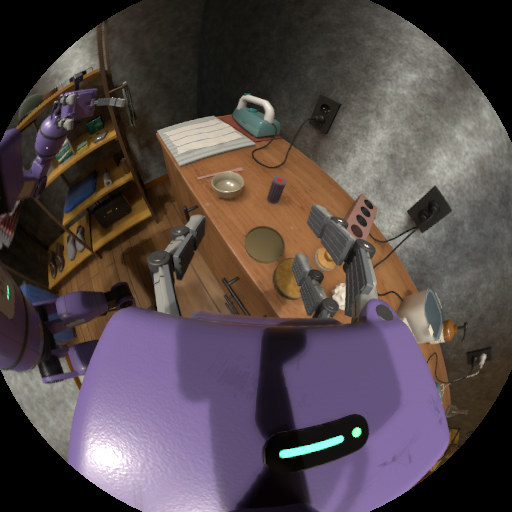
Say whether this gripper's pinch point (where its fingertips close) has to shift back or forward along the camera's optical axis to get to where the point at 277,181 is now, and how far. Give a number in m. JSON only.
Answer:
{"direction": "forward", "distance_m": 0.198}

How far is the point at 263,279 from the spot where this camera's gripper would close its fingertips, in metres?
0.183

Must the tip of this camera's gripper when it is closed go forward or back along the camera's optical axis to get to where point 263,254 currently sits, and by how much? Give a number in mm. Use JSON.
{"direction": "forward", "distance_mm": 192}

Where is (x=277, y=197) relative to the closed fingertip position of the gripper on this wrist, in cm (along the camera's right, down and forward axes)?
(5.2, -12.4, 23.6)

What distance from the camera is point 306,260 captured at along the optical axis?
0.163 m

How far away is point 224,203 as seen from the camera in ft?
1.240

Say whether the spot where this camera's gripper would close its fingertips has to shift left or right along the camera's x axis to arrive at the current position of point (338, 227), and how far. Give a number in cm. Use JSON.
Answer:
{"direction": "right", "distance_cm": 5.6}

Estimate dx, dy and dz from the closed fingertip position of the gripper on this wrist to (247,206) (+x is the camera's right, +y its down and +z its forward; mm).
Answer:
(-19, -101, 238)

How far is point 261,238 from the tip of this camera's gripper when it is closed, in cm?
20.8

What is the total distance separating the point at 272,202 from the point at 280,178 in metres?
0.066

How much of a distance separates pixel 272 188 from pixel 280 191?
0.020 m

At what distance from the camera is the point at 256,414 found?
0.057 ft

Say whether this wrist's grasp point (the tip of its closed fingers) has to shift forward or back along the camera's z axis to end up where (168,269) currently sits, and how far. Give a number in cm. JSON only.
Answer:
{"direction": "back", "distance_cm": 6.5}

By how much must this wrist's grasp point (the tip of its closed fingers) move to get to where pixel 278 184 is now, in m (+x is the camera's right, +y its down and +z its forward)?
(0.050, -0.140, 0.195)

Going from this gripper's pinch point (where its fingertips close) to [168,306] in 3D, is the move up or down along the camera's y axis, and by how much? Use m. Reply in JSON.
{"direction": "down", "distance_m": 0.037}

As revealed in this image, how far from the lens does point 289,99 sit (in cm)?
43.0

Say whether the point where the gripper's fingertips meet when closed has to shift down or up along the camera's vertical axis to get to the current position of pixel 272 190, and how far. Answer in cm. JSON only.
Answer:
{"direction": "up", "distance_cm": 13.5}

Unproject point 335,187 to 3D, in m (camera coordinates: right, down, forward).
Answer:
(0.263, -0.226, 0.484)

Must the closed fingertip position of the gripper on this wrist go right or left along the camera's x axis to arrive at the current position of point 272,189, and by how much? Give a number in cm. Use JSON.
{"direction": "right", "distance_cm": 3.9}

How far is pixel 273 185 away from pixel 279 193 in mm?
26
